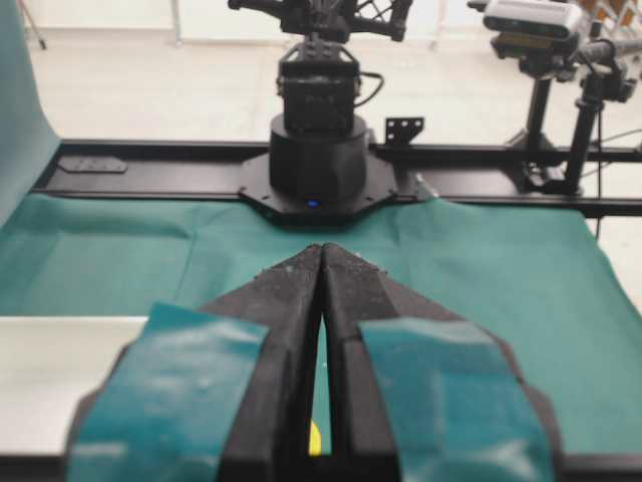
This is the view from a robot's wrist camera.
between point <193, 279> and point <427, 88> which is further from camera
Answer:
point <427, 88>
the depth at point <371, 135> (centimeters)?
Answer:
93.3 centimetres
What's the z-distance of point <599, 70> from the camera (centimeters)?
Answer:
78.5 centimetres
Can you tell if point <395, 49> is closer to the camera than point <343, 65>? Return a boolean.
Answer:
false
